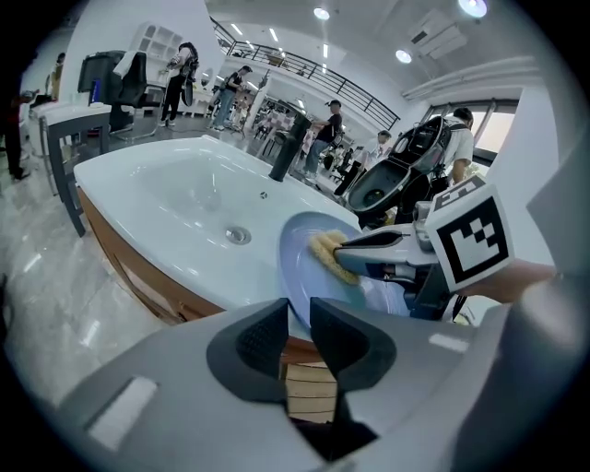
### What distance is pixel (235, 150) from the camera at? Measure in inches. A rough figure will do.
15

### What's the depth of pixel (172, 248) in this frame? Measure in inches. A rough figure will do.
5

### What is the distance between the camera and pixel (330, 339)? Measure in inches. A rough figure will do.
3

